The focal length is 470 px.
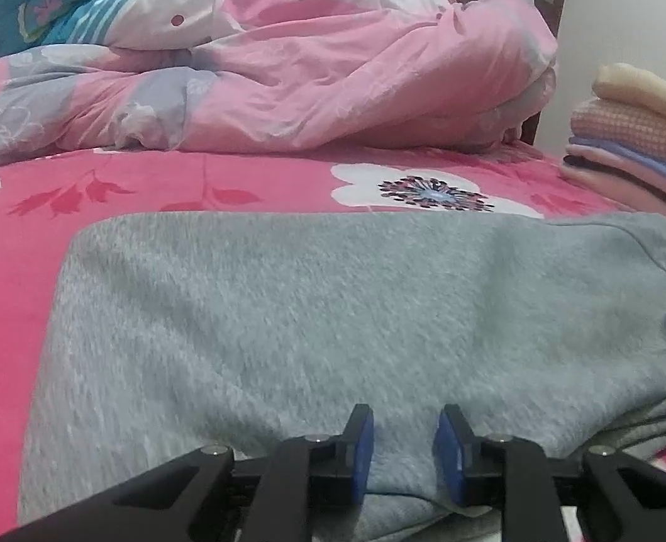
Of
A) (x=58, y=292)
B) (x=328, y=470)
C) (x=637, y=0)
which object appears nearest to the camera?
(x=328, y=470)

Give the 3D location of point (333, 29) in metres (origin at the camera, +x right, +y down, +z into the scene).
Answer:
(-0.012, -0.389, 0.692)

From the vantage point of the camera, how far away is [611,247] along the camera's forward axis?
0.302 m

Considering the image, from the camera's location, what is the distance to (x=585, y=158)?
2.357 feet

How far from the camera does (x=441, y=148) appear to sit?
0.766 m

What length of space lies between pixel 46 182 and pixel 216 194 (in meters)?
0.220

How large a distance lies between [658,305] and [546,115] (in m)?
2.100

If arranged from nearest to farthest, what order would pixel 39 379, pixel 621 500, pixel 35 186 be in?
pixel 621 500, pixel 39 379, pixel 35 186

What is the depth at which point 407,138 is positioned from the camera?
709 mm

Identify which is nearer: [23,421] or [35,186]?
[23,421]

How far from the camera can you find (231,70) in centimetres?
69.2

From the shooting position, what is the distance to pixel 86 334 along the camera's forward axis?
17.8cm

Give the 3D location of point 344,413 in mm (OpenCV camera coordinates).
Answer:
(3, 49, 159)

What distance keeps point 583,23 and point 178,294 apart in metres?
2.216

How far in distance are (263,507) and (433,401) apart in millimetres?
103

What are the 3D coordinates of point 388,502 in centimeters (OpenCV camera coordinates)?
(1.4, 6.6, 12.3)

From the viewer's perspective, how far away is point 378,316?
0.213 meters

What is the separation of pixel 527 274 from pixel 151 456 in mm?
227

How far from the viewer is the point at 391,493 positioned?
12.8cm

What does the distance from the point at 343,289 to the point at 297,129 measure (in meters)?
0.413

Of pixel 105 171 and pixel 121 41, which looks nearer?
pixel 105 171

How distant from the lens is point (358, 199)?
48.7 centimetres
